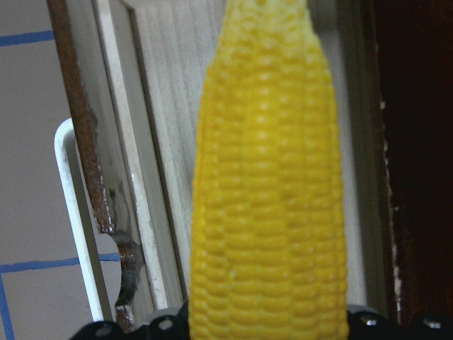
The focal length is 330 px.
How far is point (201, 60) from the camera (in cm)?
22.7
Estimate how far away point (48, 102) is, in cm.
34.7
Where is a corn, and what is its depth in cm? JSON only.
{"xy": [267, 275], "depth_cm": 10.4}
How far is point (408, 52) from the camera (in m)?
0.139
